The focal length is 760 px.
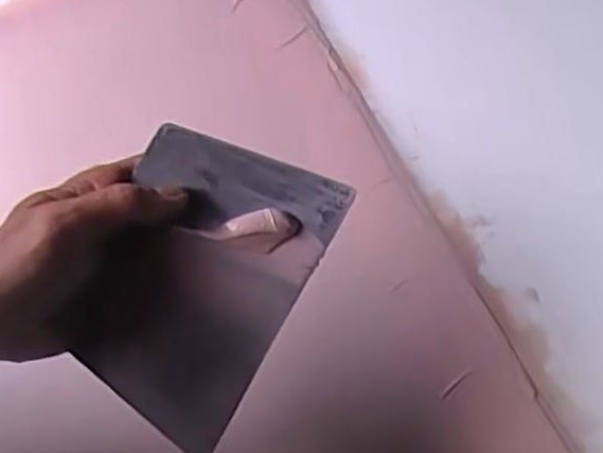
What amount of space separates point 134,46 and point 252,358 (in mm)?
340

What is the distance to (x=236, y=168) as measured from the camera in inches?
13.94

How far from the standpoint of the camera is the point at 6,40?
0.640 meters

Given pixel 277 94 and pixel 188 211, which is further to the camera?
pixel 277 94

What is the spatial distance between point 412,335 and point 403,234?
7.1 cm

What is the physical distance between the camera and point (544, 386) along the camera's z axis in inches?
16.96

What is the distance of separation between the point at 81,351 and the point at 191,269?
63 mm

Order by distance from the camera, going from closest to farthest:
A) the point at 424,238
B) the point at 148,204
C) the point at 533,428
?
1. the point at 148,204
2. the point at 533,428
3. the point at 424,238

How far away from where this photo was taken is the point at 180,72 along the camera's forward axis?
1.977 ft

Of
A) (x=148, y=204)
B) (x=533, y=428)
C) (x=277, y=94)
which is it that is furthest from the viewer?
(x=277, y=94)

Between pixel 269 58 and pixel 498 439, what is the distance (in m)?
0.335

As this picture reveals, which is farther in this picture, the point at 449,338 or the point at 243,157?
the point at 449,338

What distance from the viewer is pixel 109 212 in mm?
335

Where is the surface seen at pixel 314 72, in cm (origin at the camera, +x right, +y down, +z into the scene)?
(1.0, -11.7, 57.5)

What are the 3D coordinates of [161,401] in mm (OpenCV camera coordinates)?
(-64, 80, 351)

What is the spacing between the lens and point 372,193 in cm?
51.3

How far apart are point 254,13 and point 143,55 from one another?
0.314 feet

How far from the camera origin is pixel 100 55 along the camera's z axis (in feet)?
1.999

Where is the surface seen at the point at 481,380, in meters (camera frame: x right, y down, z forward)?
(0.102, 0.087, 0.433)

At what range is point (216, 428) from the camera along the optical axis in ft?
1.162

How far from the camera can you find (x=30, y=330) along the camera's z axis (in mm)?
347

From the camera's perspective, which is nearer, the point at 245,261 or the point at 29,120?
the point at 245,261

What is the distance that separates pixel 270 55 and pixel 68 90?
0.168 metres
